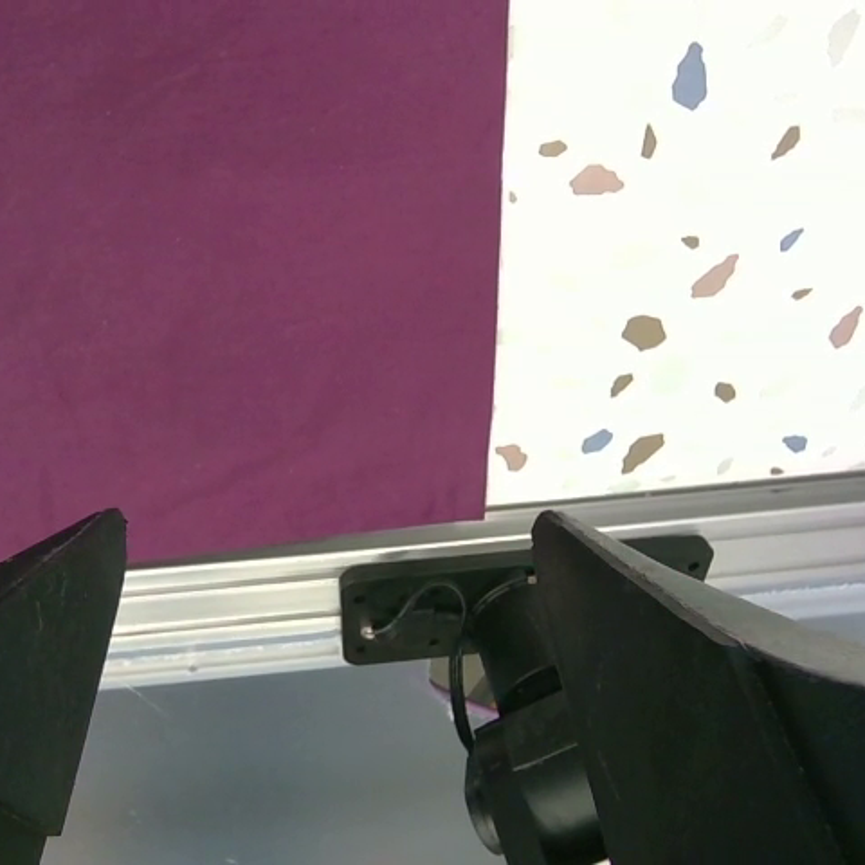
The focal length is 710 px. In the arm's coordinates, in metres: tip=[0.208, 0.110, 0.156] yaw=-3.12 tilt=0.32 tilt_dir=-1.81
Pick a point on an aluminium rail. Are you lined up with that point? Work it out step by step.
Aluminium rail: pixel (231, 604)
Going straight down, the gripper lands at: (299, 285)
Offset right in the image: about -0.041 m
Offset up in the image: about -0.177 m
Image right, in the arm's axes = (cos(yaw), sin(yaw)) = (cos(-3.12), sin(-3.12)) = (-1.000, -0.022)
Image up, in the arm's axes = (-sin(yaw), cos(yaw)) = (0.022, -1.000)
Move = offset right * image right + offset up * image up = -0.041 * (-1.000, -0.022) + (-0.177) * (0.022, -1.000) = (0.037, 0.178) m
Target = tip + move = (0.208, 0.110) + (0.037, 0.178) = (0.245, 0.288) m
Distance to move = sqrt(0.037^2 + 0.178^2) = 0.182 m
Lined up (within 0.02 m)? 0.182 >= 0.02, so no
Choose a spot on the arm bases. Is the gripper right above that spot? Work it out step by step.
Arm bases: pixel (537, 721)
Going straight down, the gripper lands at: (299, 285)
Offset right in the image: about 0.090 m
Offset up in the image: about -0.156 m
Image right, in the arm's axes = (cos(yaw), sin(yaw)) = (cos(-3.12), sin(-3.12)) = (-1.000, -0.022)
Image up, in the arm's axes = (-sin(yaw), cos(yaw)) = (0.022, -1.000)
Move = offset right * image right + offset up * image up = 0.090 * (-1.000, -0.022) + (-0.156) * (0.022, -1.000) = (-0.093, 0.154) m
Target = tip + move = (0.208, 0.110) + (-0.093, 0.154) = (0.115, 0.264) m
Distance to move = sqrt((-0.093)^2 + 0.154^2) = 0.180 m
Lined up (within 0.02 m)? 0.180 >= 0.02, so no
